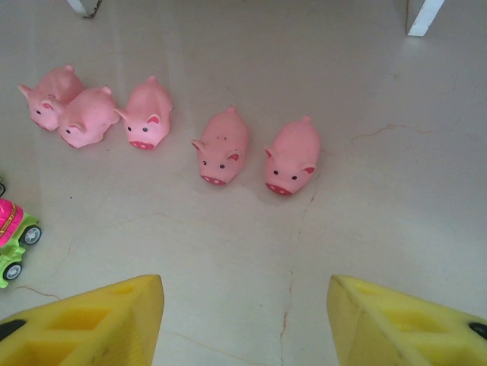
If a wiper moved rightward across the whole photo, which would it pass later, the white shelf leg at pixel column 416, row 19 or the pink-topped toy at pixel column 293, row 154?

The white shelf leg.

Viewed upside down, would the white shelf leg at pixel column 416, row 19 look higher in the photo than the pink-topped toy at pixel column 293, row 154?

No.

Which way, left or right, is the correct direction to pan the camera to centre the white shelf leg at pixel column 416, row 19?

Right.

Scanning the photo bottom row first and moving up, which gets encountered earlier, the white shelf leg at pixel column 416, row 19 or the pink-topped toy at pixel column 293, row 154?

The pink-topped toy.

